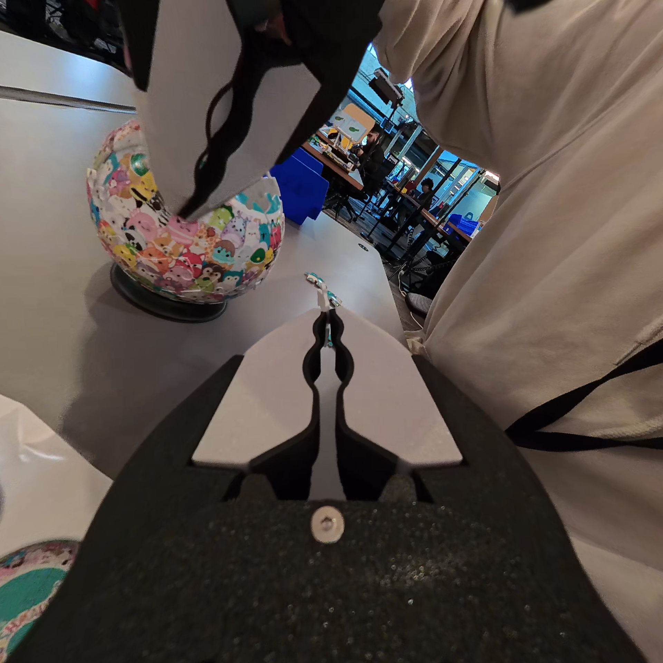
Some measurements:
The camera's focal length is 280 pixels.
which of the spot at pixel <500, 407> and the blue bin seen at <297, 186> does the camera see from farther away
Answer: blue bin seen at <297, 186>
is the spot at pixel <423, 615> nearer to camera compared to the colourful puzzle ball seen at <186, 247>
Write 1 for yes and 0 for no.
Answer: 1
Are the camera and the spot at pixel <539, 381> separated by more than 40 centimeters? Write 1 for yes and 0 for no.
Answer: 0
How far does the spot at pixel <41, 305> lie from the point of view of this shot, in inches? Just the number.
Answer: 6.7
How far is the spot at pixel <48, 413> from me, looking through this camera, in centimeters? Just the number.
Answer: 13.7
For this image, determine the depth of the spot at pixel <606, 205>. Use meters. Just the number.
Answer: 0.230
